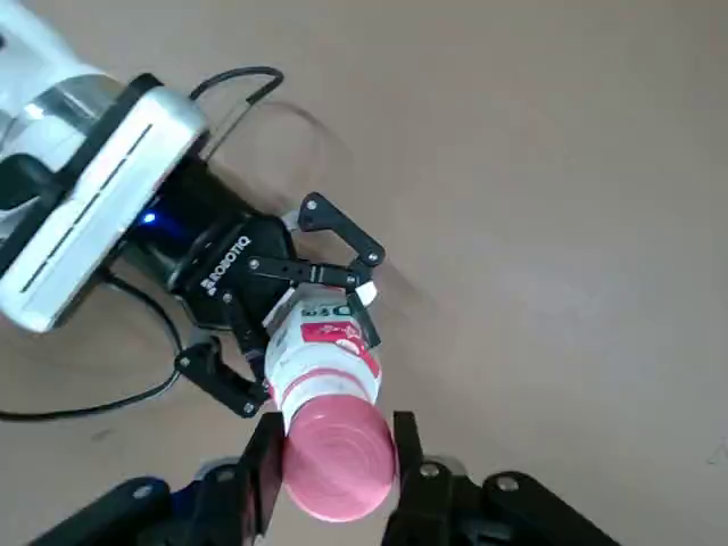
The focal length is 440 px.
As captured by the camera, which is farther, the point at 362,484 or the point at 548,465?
the point at 548,465

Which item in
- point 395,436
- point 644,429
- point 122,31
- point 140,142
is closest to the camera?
point 395,436

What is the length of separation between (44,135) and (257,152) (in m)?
0.175

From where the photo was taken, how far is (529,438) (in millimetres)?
383

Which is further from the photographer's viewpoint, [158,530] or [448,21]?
[448,21]

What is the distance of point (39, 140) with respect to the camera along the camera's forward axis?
201 millimetres

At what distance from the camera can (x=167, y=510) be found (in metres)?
0.102

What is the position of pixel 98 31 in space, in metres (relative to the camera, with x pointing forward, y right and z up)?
(0.354, -0.217, 0.198)

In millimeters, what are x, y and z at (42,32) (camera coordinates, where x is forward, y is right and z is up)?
(230, -169, 127)

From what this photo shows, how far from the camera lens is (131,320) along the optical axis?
0.370m

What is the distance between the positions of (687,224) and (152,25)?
47.5cm

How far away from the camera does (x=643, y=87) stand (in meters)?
0.364

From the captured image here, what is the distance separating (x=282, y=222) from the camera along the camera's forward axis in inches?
10.52

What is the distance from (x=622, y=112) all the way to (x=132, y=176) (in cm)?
37.4

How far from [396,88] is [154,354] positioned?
30.2 centimetres

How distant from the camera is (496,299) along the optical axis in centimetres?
37.4

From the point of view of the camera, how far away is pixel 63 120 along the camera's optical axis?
0.671 ft
